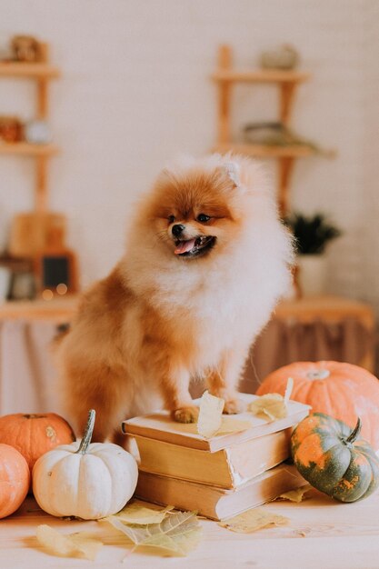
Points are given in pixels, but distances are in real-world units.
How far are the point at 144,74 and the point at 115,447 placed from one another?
10.3 ft

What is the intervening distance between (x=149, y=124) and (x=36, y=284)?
1.19 metres

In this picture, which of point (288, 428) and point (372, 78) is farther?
point (372, 78)

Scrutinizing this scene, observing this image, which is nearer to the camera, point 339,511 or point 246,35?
point 339,511

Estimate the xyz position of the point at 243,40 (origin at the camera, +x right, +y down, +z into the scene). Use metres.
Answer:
(0.33, -1.49, 3.77)

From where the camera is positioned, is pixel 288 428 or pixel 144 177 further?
pixel 144 177

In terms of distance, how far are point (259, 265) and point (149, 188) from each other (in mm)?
273

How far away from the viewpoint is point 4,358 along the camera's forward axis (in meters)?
3.03

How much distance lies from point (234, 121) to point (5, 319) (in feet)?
6.10

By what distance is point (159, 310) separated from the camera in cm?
107

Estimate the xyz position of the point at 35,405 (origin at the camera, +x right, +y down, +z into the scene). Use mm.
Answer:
(-774, 612, 3100)

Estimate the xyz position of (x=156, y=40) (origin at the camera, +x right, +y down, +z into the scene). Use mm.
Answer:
(-197, -1471, 3705)

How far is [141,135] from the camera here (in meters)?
3.74

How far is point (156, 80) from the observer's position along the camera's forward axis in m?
3.73

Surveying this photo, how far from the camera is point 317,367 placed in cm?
131

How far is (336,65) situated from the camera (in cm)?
386

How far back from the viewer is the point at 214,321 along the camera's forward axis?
1048 millimetres

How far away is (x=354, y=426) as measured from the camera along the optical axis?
1.15 meters

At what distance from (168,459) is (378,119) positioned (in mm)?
3204

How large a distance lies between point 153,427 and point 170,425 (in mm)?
30

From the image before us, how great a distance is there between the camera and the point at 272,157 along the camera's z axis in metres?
3.87
